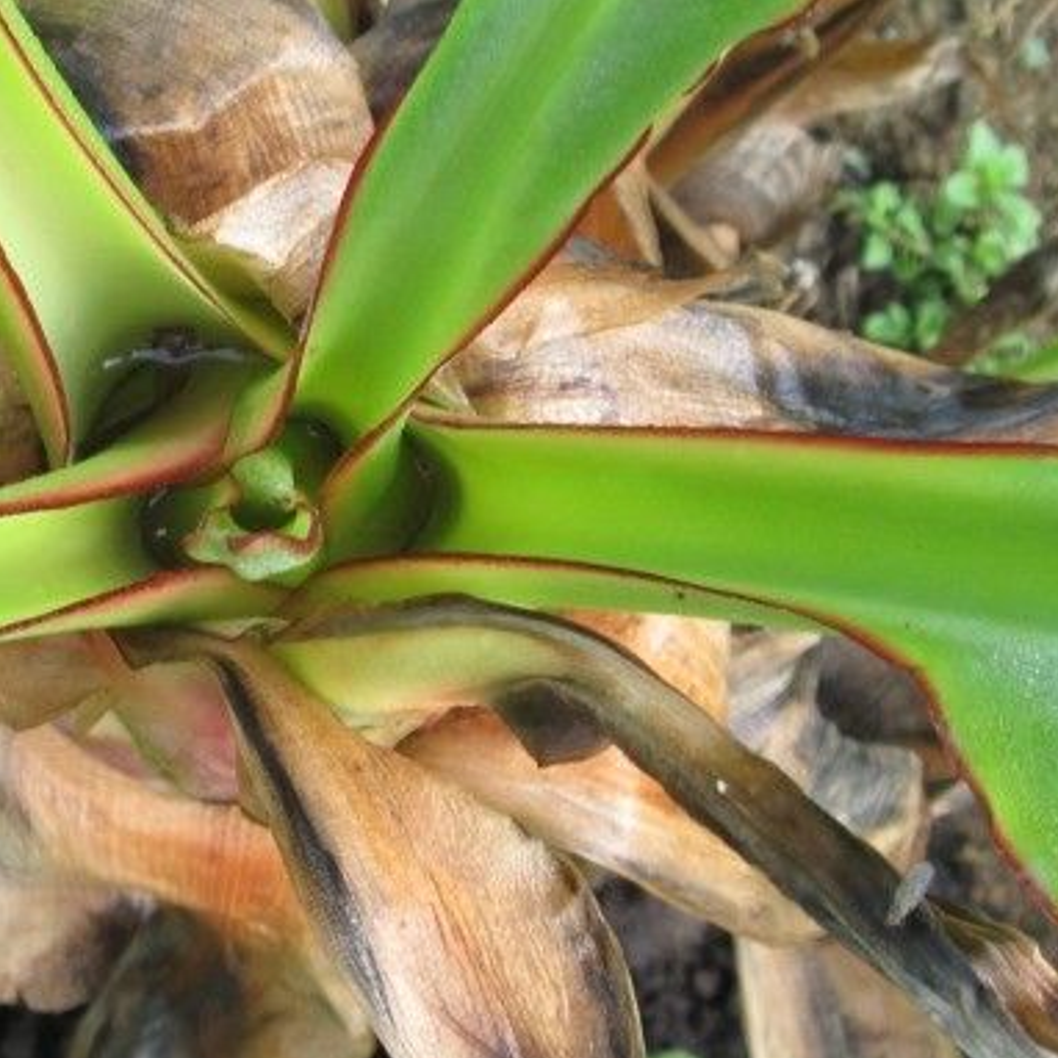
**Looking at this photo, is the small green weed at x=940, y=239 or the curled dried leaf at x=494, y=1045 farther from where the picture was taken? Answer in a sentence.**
Between the curled dried leaf at x=494, y=1045 and the small green weed at x=940, y=239, the one that lies farther from the camera is the small green weed.

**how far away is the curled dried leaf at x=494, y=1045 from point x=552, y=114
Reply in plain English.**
Straight-line distance, point x=552, y=114 to the curled dried leaf at x=494, y=1045: 0.284 m.

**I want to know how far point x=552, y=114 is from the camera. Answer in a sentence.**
The z-distance from the camera to point x=552, y=114 is 0.820 m.

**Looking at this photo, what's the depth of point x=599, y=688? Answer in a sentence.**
From the lens, point x=599, y=688 is about 0.850 m away.

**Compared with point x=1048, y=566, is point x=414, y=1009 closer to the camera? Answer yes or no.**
no

